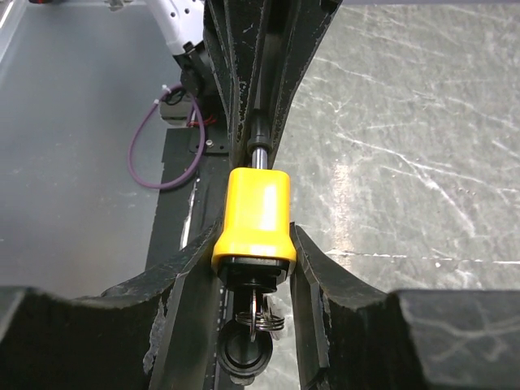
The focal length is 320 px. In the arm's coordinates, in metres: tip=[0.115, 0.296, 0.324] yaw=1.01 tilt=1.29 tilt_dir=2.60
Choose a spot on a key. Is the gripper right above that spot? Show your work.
Key: pixel (260, 313)
Going straight down, the gripper lands at: (254, 232)
Offset right in the image ~ 0.005 m
Offset up in the image ~ -0.037 m
Image right, in the arm's axes = (cos(yaw), sin(yaw)) = (cos(1.01), sin(1.01)) = (0.532, 0.847)
Image up, in the arm's axes = (-sin(yaw), cos(yaw)) = (-0.847, 0.532)
Move = offset right * image right + offset up * image up = 0.005 * (0.532, 0.847) + (-0.037) * (-0.847, 0.532) = (0.034, -0.015) m
Goal = tip + move = (0.115, 0.296) + (0.034, -0.015) = (0.149, 0.281) m
Distance to move = sqrt(0.034**2 + (-0.015)**2) = 0.037 m
Lined up (within 0.02 m)? 0.037 >= 0.02, so no
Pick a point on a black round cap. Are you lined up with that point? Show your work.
Black round cap: pixel (244, 357)
Going straight down, the gripper lands at: (254, 232)
Offset right in the image ~ -0.001 m
Offset up in the image ~ -0.051 m
Image right, in the arm's axes = (cos(yaw), sin(yaw)) = (cos(1.01), sin(1.01)) = (0.532, 0.847)
Image up, in the arm's axes = (-sin(yaw), cos(yaw)) = (-0.847, 0.532)
Move = offset right * image right + offset up * image up = -0.001 * (0.532, 0.847) + (-0.051) * (-0.847, 0.532) = (0.043, -0.028) m
Goal = tip + move = (0.115, 0.296) + (0.043, -0.028) = (0.158, 0.268) m
Distance to move = sqrt(0.043**2 + (-0.028)**2) = 0.051 m
Lined up (within 0.02 m)? 0.051 >= 0.02, so no
